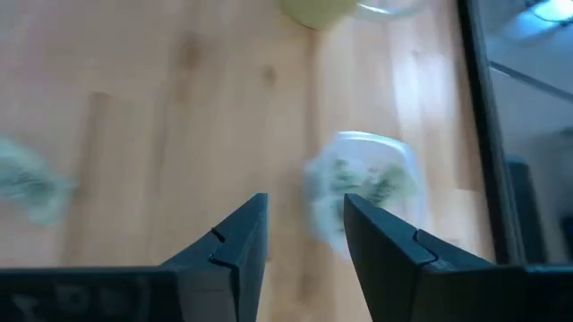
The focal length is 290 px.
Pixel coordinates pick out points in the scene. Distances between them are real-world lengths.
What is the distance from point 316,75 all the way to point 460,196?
0.687ft

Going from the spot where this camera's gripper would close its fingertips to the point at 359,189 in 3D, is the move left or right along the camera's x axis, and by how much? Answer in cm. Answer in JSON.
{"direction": "right", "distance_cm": 4.1}

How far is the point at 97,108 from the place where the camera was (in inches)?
7.48

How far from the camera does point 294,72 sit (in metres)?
0.264

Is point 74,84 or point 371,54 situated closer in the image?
point 74,84

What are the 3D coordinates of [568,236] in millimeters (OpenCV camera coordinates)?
(1876, 508, 1909)

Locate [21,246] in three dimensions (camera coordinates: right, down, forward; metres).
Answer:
(-0.145, 0.048, 0.159)

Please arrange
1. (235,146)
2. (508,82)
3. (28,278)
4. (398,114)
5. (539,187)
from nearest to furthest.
1. (28,278)
2. (235,146)
3. (398,114)
4. (539,187)
5. (508,82)

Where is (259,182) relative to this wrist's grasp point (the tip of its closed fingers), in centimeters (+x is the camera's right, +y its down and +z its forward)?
(-3.0, -0.1, 11.7)

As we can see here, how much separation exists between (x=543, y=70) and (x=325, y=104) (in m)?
2.956

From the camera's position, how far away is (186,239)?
0.642 ft

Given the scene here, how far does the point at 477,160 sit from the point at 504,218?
0.071m

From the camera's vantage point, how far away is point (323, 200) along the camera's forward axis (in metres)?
0.190

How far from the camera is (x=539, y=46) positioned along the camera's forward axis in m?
2.379

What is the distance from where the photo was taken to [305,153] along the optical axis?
25.0 cm

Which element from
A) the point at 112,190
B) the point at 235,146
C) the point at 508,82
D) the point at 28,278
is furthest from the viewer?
the point at 508,82

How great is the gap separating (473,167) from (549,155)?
2.370m

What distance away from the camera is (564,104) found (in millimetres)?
2316

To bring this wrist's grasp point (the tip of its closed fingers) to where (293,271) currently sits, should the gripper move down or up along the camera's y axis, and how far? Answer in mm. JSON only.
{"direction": "down", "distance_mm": 67}

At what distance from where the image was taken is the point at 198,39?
0.231 m

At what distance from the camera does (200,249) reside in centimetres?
6.5

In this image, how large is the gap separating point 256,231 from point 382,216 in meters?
0.038

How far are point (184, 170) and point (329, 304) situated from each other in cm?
15.2

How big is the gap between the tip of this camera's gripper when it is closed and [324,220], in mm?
84

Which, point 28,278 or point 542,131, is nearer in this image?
point 28,278

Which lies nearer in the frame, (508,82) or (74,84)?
(74,84)

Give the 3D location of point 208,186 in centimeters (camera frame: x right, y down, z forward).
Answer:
(-5.5, 1.9, 21.0)
